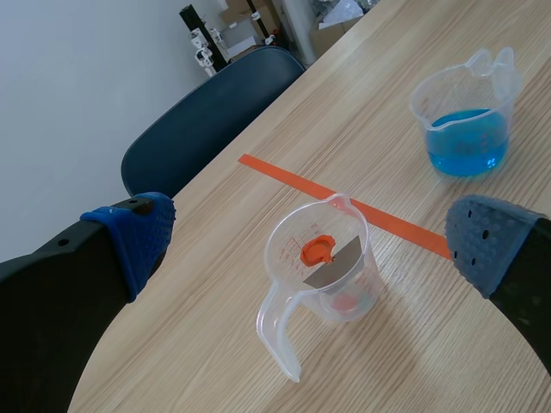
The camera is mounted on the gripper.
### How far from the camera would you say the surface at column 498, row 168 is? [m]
0.348 m

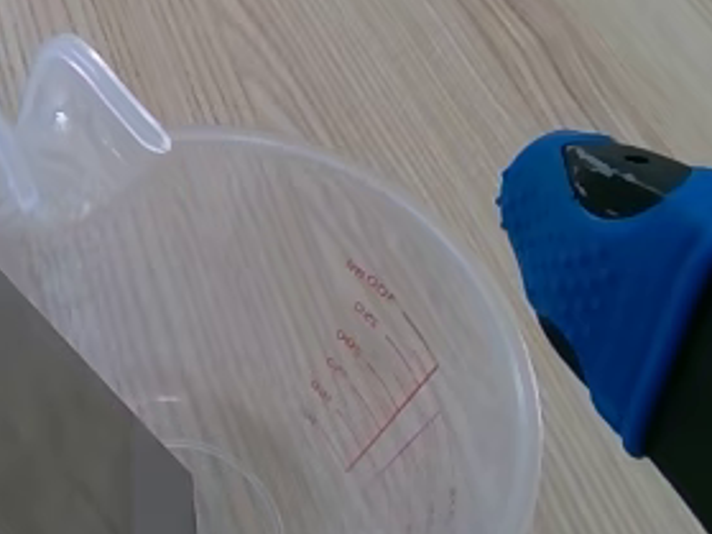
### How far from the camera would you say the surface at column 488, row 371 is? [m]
0.168 m

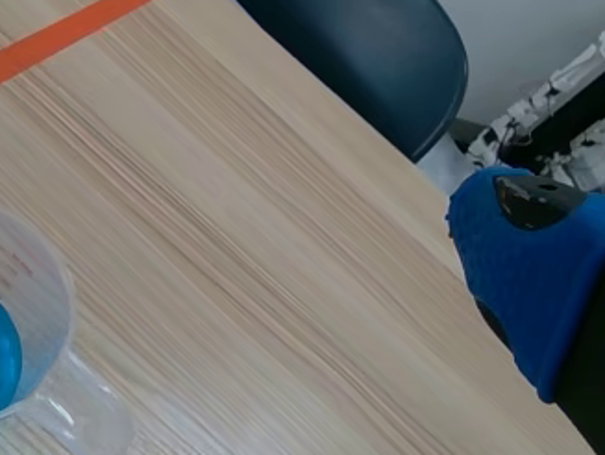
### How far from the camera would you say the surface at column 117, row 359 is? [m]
0.374 m

